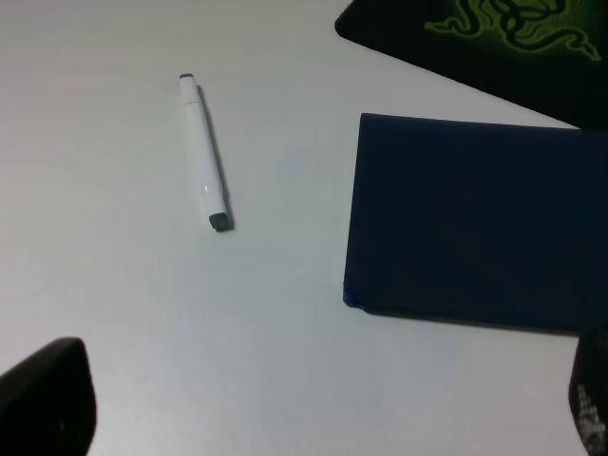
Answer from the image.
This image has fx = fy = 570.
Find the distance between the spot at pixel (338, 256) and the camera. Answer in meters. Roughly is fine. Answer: ~0.39 meters
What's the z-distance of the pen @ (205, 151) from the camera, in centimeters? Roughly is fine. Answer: ~43 centimeters
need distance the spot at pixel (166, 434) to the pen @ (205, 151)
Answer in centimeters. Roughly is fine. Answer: ~20 centimeters
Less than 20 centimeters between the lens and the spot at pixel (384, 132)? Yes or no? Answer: no
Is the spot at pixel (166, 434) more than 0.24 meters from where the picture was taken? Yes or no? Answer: yes
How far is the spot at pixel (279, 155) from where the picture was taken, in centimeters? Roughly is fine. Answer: ~44 centimeters
